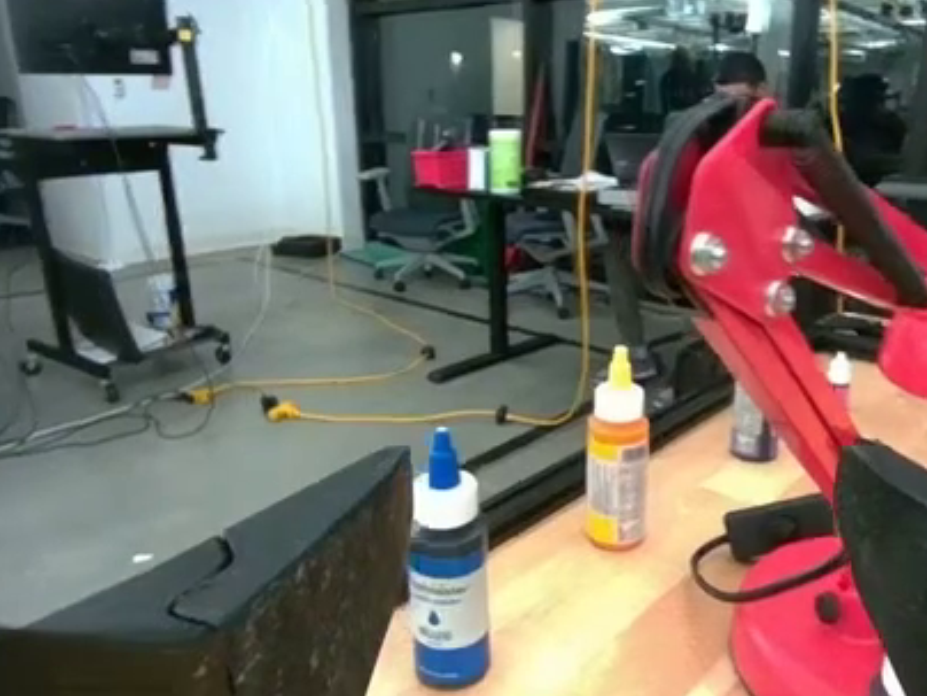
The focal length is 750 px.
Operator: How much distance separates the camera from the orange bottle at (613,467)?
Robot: It's about 17 in away.
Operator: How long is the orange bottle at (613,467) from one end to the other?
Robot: Roughly 5 in.
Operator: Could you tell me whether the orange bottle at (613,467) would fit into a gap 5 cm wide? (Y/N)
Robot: Y
